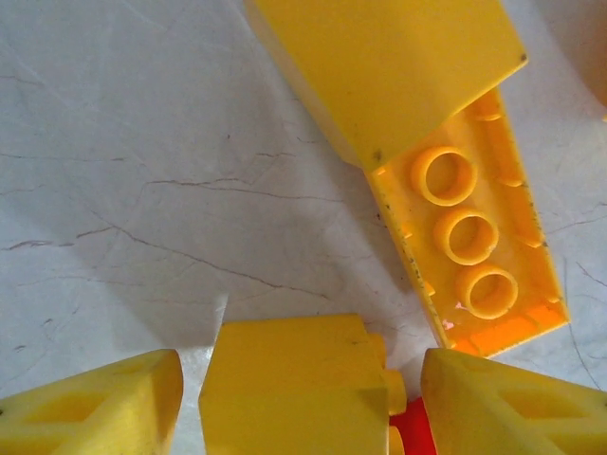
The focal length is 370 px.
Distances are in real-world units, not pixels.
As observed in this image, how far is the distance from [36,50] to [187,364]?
8.7cm

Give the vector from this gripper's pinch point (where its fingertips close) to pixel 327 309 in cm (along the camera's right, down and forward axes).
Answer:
(0.7, -1.3, 1.1)

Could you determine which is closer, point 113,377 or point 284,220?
point 113,377

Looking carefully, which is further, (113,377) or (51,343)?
(51,343)

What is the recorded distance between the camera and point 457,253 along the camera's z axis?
8.9 cm

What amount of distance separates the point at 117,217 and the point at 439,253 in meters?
0.081

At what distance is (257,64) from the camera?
87mm

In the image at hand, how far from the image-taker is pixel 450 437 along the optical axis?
7.8 cm

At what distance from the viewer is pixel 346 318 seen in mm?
101

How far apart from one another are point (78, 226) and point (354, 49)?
7.9 cm

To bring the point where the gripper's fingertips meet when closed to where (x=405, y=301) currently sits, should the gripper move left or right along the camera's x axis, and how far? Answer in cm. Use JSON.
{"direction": "right", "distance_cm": 2.9}

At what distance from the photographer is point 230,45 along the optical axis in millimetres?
86

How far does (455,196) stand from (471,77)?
0.031 meters

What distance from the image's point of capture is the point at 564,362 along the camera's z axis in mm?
112

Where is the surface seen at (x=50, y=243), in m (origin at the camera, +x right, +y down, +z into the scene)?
(-0.064, 0.004, 0.095)

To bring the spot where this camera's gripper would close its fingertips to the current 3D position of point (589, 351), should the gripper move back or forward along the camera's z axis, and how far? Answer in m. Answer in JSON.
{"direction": "forward", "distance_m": 0.018}

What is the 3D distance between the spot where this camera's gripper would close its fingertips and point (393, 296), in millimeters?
32

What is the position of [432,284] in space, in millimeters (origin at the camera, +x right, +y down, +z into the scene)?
(34, 14, 93)

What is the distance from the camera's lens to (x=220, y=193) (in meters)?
0.094

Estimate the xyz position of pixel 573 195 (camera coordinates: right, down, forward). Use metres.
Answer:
(0.074, -0.009, 0.099)

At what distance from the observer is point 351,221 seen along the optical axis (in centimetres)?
9.8

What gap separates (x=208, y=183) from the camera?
0.093 metres

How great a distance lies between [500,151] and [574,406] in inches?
2.05

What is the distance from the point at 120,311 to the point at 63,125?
0.049 m
